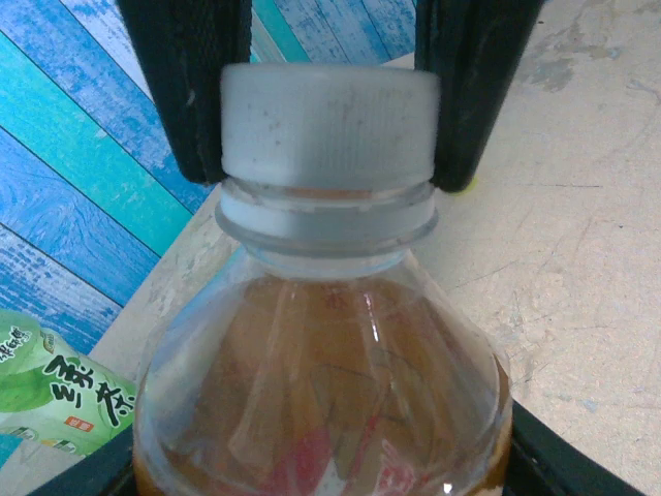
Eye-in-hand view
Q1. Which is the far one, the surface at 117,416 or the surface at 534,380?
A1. the surface at 117,416

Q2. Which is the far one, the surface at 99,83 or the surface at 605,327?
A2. the surface at 99,83

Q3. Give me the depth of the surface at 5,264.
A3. about 49.9 cm

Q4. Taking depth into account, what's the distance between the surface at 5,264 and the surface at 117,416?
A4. about 35.4 cm

